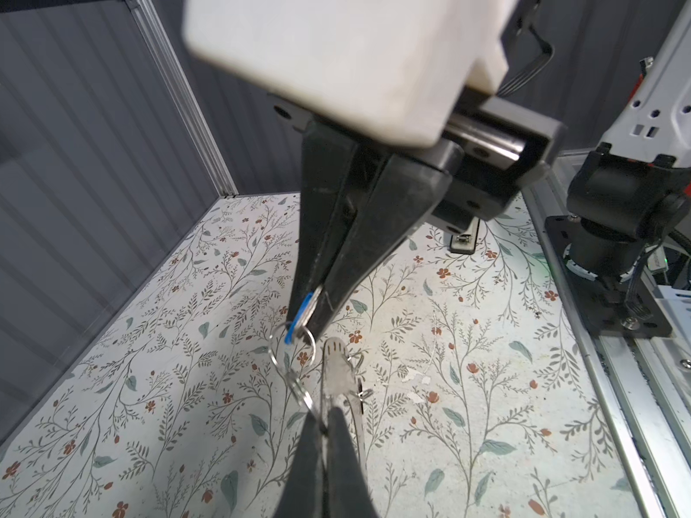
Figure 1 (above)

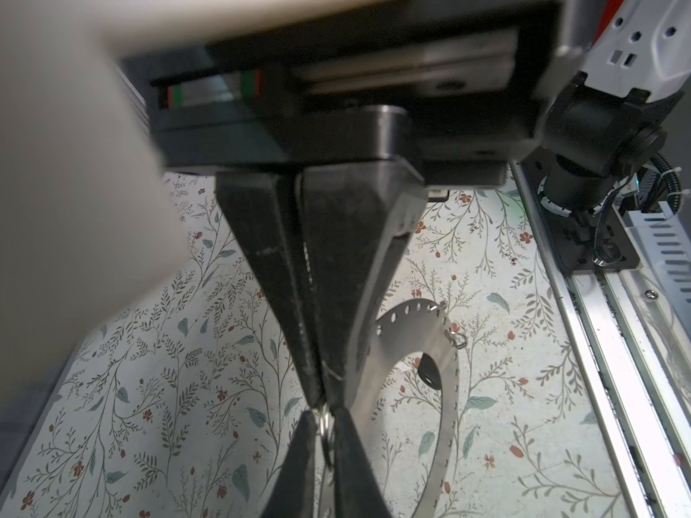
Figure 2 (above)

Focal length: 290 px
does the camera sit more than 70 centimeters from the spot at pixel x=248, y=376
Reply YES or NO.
NO
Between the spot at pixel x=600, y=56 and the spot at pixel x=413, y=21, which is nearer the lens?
the spot at pixel x=413, y=21
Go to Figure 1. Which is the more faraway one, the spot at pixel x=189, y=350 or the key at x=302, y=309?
the spot at pixel x=189, y=350
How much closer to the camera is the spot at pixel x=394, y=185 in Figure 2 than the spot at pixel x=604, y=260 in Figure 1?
31.0 centimeters
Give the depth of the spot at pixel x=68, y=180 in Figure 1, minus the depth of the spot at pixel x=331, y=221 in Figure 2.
39.8 centimeters
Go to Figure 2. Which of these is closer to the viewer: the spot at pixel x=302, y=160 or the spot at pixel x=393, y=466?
the spot at pixel x=302, y=160
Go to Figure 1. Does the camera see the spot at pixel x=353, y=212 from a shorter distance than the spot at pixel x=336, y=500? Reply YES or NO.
NO
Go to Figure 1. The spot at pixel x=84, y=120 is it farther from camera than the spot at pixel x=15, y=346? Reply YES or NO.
YES
